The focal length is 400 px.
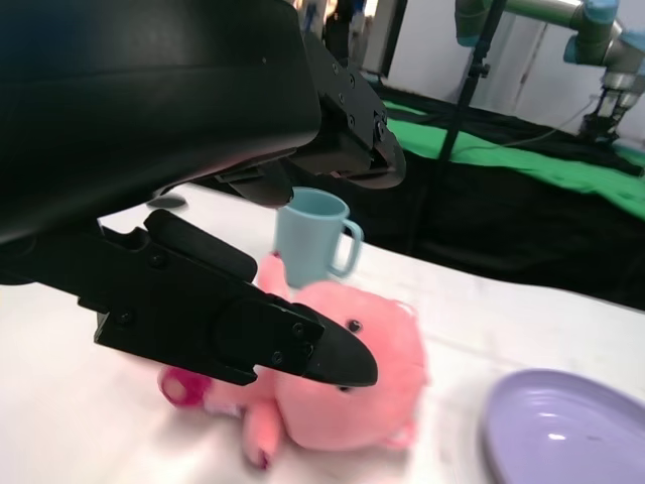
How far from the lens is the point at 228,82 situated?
0.067 m

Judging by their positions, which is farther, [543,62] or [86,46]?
[543,62]

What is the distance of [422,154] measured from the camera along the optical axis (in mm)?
813

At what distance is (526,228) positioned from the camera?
0.830 metres

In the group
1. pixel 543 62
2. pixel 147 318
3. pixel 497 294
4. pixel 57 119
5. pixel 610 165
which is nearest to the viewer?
pixel 57 119

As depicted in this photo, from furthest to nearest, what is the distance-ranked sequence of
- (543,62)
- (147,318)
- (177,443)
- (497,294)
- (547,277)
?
(543,62), (547,277), (497,294), (177,443), (147,318)

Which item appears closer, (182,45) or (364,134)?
(182,45)

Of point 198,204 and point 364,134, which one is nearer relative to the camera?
point 364,134

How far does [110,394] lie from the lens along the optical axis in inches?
11.57

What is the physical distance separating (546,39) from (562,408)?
1813mm

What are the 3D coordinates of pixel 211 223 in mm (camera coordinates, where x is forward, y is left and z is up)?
(564, 165, 27)

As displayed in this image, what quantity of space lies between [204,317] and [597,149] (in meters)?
1.322

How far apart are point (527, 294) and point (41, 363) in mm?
560

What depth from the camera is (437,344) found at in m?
0.422

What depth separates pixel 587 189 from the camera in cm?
78.0

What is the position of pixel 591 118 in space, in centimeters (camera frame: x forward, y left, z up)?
(116.6, -77.5, 36.5)

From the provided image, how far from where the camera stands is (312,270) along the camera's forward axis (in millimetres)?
459

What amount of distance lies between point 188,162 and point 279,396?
23.0 cm

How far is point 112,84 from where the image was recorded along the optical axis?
2.14 inches

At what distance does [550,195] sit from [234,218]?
626mm

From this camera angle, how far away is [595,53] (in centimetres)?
104.6

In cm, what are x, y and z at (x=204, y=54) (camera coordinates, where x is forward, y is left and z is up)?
(6.4, 2.0, 3.0)

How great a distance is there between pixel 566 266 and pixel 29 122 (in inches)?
37.11
